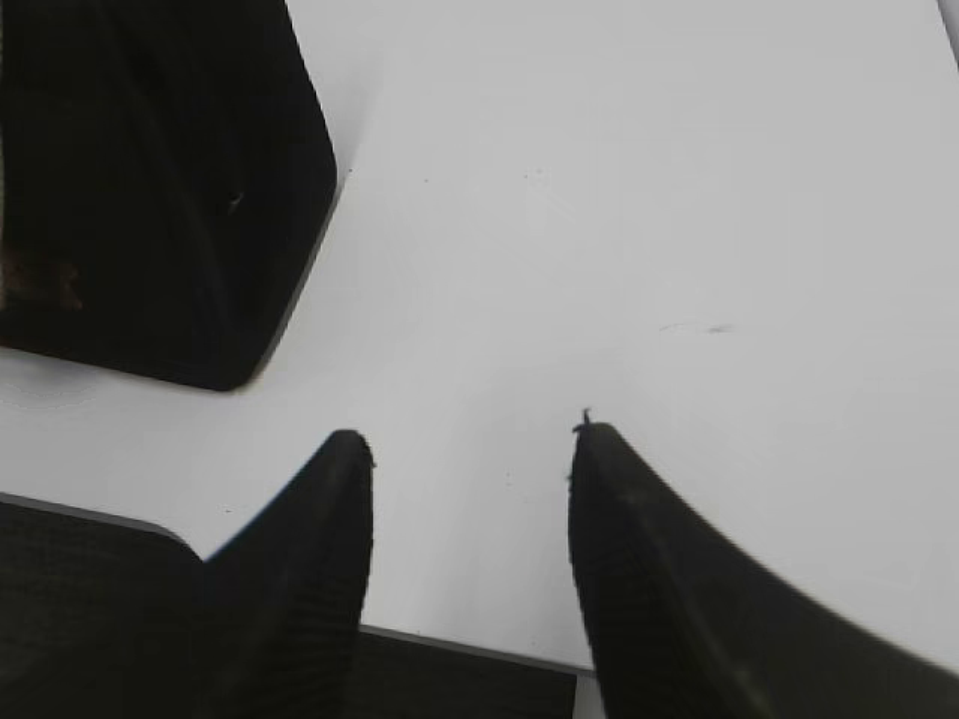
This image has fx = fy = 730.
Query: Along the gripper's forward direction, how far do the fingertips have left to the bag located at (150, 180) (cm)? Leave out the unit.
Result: 21.4
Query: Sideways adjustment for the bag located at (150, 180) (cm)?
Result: 13.3 to the left
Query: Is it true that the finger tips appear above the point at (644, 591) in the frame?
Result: yes
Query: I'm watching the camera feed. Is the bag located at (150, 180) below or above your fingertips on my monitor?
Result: above
